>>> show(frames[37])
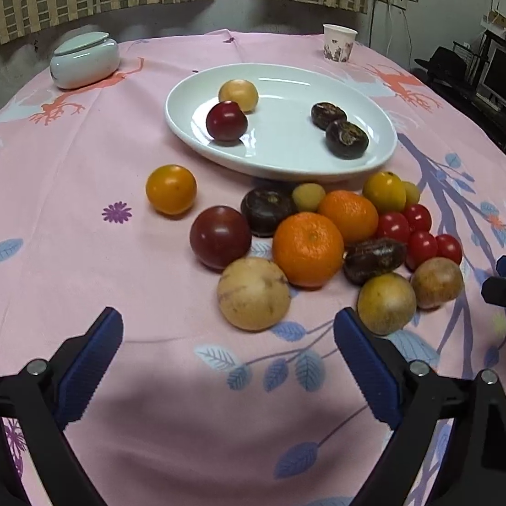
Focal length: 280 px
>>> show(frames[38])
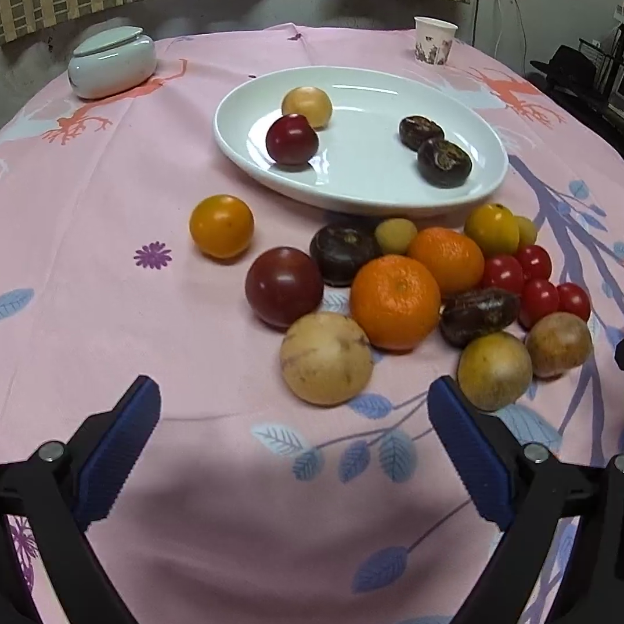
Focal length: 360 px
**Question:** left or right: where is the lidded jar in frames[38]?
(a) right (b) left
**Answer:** (b)

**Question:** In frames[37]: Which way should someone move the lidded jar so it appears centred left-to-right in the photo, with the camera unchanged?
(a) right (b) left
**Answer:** (a)

